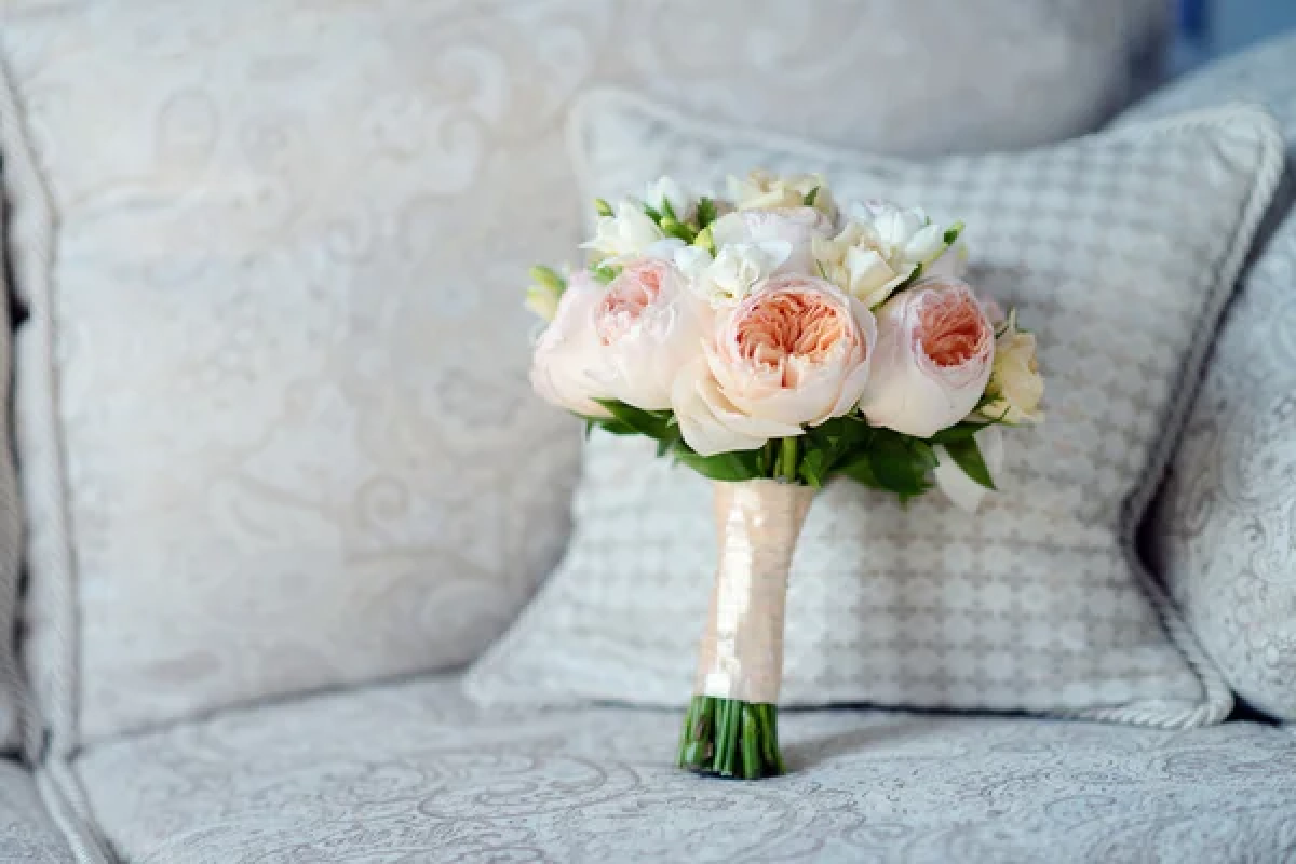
- Distance, the lace ribbon wrap seen at 750,588 to the wedding bouquet seen at 778,387? Measure in feet.
- I get 0.5 feet.
- Camera distance of the spot at 141,372? Measure in feet.
- Maybe 4.6 feet.
- Depth to the spot at 1035,525, please. Measure in feet.
- It's 4.2 feet away.
- need distance the light gray cushion seen at 925,558 to the cream rose seen at 776,366
Measure in feet.
- Roughly 0.7 feet.
- Please give distance of the spot at 1035,525 from the spot at 409,238. Measure in feet.
- About 1.4 feet, straight-line.
- distance from camera to the lace ribbon wrap? Measure in feet.
- Around 4.0 feet.
